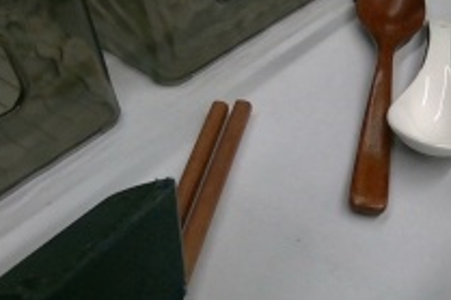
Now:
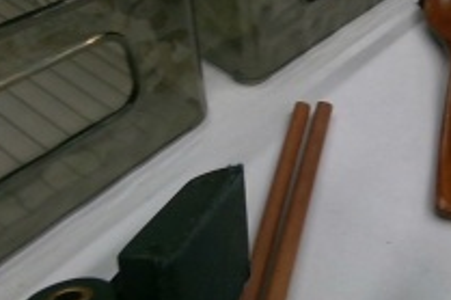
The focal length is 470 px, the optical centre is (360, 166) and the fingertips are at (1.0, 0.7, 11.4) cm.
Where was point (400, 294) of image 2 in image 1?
[305, 293]
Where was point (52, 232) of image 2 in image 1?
out of view
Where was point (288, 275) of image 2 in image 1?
[186, 277]
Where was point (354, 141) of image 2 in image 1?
[273, 139]
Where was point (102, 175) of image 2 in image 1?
out of view
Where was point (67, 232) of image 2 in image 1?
out of view
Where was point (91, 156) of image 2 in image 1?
out of view
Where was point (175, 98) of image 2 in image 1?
[84, 100]
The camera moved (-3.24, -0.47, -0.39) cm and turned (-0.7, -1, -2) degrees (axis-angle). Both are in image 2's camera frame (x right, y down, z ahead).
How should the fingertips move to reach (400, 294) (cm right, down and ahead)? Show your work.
In image 1: (305, 293)
Lens distortion: small
With the camera's turn undone = (305, 293) rotated by (0.7, 1, 2) degrees = (309, 285)
Disparity in x = 309 − 400 = -91 px
Pixels from centre = 309 − 360 = -51 px
Depth = (focal length × move right − pixels from centre × move ahead) / disparity = (470 × (-3.24) − (-51) × (-0.39)) / (-91) = (-1522.8 − 19.89) / (-91) = -1542.69 / (-91) = 17.0 cm
Right of the camera = (x − centre x) × depth / focal length = (400 − 360) × 17.0 / 470 = 1.4 cm
Down from the camera = (y − centre y) × depth / focal length = (294 − 166) × 17.0 / 470 = 4.6 cm
From the fingertips = (right, down, depth) − fingertips = (1.4, 4.6, 17.0) − (1.0, 0.7, 11.4) = (0.4, 3.9, 5.6) cm
Would the fingertips close on that exact spot? no
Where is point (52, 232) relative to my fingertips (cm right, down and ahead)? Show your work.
In image 1: out of view, so can't triangulate
Depth by eye ≈ 16.7 cm
Right of the camera ≈ -11.1 cm
Down from the camera ≈ 2.3 cm
From the fingertips = (right, down, depth) − fingertips = (-11.1, 2.3, 16.7) − (1.0, 0.7, 11.4) = (-12.1, 1.6, 5.3) cm
Would the fingertips close on that exact spot? no
